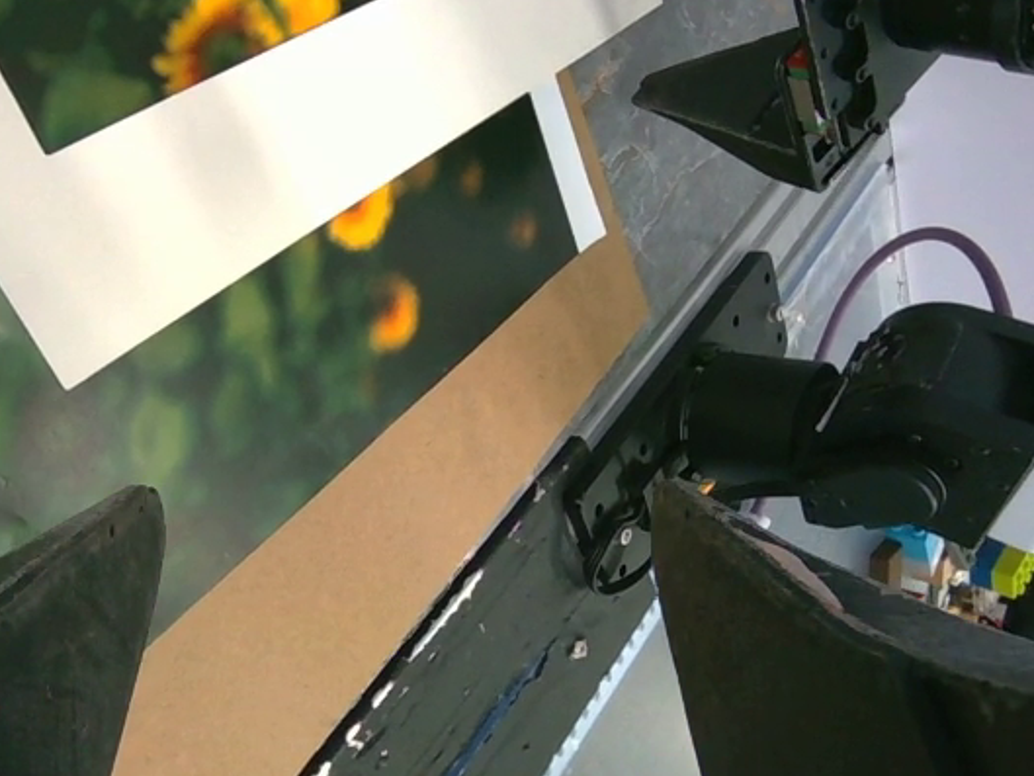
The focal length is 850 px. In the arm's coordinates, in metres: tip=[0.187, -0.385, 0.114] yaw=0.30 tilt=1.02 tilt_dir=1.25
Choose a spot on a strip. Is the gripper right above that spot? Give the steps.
Strip: at (122, 225)
Going straight down, the gripper lands at: (141, 438)
Error right in the image ≈ -0.004 m
Error up in the image ≈ 0.055 m
Image right, in the arm's axes = (cos(yaw), sin(yaw)) = (cos(0.30), sin(0.30)) = (0.955, 0.296)
Image up, in the arm's axes = (-sin(yaw), cos(yaw)) = (-0.296, 0.955)
Move = error right × image right + error up × image up = -0.004 × (0.955, 0.296) + 0.055 × (-0.296, 0.955) = (-0.020, 0.051) m
New position = tip + move = (0.187, -0.385) + (-0.020, 0.051) = (0.167, -0.334) m
Distance to move = √((-0.020)² + 0.051²) = 0.055 m
Lined up (within 0.02 m)? 0.055 ≥ 0.02, so no
